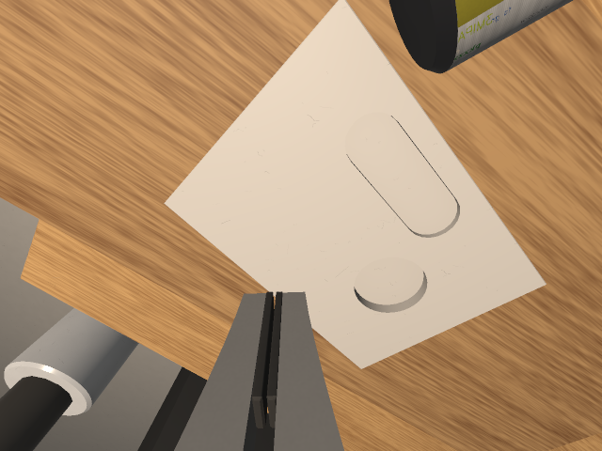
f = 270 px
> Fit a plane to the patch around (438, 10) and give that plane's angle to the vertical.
around 42 degrees
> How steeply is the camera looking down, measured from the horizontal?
around 62 degrees
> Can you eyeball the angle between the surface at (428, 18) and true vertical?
around 0 degrees
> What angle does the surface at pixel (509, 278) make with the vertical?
around 90 degrees
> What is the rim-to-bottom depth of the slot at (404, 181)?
around 4 millimeters
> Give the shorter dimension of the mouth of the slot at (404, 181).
around 29 millimeters
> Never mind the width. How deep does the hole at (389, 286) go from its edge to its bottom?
around 8 millimeters
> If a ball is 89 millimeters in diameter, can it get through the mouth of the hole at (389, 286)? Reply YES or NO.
NO
